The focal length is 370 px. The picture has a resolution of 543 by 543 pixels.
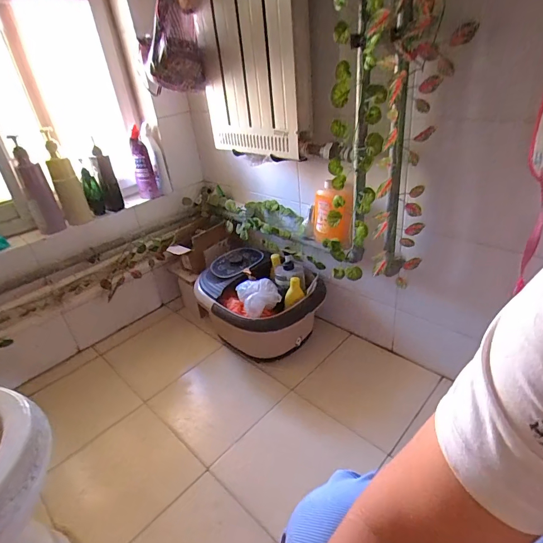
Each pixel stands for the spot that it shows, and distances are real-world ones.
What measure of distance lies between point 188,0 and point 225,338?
3.189ft

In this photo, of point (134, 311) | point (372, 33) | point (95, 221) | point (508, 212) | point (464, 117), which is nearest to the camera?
point (372, 33)

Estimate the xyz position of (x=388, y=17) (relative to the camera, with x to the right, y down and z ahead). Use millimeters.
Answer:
(195, -425, 617)

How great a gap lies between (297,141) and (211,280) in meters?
0.481

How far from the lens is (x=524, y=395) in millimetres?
192

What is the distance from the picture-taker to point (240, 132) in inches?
41.16

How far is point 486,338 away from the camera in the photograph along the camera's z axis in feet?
0.754

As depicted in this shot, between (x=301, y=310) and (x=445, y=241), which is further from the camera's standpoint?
(x=301, y=310)

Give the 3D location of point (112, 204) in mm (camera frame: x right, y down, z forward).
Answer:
(-527, -223, 1229)

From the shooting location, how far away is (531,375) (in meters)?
0.189

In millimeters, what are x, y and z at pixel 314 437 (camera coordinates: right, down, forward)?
(103, 399, 890)

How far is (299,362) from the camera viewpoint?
1126mm

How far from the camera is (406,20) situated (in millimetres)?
629

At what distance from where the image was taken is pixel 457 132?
73.0cm

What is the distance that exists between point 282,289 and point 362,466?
0.523m

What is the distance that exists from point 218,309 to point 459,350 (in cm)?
66.4

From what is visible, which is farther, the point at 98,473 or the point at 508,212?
the point at 98,473

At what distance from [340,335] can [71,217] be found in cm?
92.6

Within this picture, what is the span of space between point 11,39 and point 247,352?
1068mm

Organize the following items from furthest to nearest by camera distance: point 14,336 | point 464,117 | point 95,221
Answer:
point 95,221 → point 14,336 → point 464,117

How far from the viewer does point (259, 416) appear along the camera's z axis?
101.3 cm

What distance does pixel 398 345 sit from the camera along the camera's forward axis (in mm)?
1084

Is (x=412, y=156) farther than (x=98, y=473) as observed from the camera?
No
